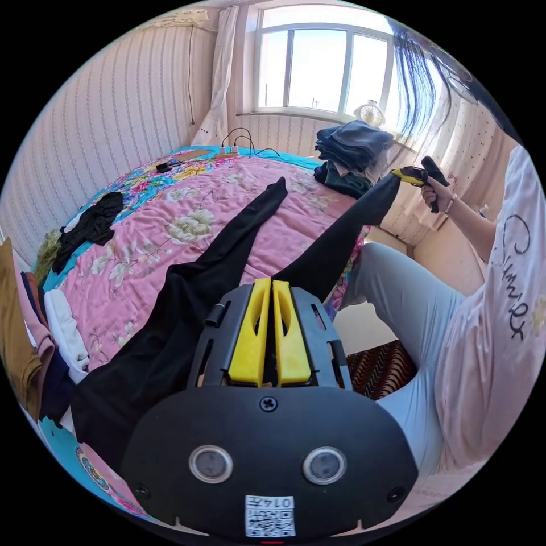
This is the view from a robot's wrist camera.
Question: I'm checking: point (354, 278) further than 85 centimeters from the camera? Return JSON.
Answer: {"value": false}

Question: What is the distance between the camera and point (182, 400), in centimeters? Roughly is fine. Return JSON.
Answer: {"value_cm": 4}

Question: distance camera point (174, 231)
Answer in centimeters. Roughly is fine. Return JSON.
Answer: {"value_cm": 49}

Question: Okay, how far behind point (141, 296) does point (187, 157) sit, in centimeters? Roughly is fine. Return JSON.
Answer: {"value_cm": 74}

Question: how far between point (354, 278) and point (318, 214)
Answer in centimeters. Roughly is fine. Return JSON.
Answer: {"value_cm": 28}

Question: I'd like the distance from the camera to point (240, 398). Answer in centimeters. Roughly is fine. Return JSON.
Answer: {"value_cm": 5}

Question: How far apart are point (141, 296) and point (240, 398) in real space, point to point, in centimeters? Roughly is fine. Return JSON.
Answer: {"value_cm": 46}

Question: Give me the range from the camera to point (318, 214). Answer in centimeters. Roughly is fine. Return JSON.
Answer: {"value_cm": 57}

